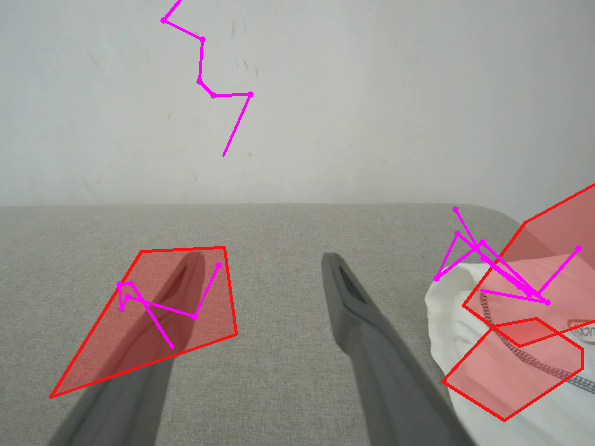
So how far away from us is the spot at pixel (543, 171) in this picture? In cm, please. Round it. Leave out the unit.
65
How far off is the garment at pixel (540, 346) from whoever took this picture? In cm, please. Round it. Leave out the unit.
25
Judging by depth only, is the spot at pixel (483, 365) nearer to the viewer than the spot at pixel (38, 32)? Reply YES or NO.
YES
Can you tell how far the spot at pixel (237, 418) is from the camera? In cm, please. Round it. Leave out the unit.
22
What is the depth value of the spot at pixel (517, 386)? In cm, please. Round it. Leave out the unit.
23
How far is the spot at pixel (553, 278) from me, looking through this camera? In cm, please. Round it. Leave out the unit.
26
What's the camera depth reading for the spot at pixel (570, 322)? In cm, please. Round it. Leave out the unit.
26
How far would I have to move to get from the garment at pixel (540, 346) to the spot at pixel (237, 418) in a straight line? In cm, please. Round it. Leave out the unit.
24
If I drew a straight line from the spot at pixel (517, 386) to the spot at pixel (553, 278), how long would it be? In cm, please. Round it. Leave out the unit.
9
